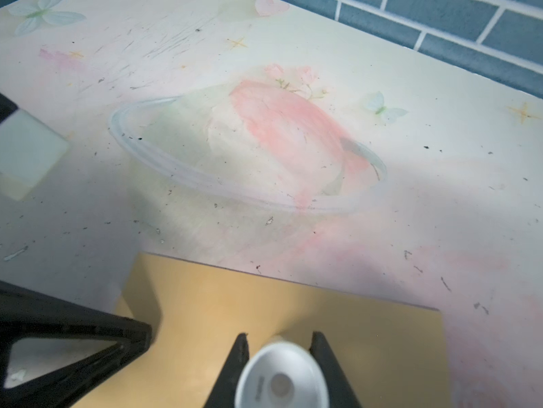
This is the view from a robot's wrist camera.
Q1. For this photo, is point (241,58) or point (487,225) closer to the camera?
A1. Point (487,225)

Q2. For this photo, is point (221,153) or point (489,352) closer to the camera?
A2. Point (489,352)

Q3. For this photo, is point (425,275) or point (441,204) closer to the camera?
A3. Point (425,275)

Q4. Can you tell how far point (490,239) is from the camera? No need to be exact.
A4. 18 cm

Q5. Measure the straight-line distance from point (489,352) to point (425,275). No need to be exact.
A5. 6 cm

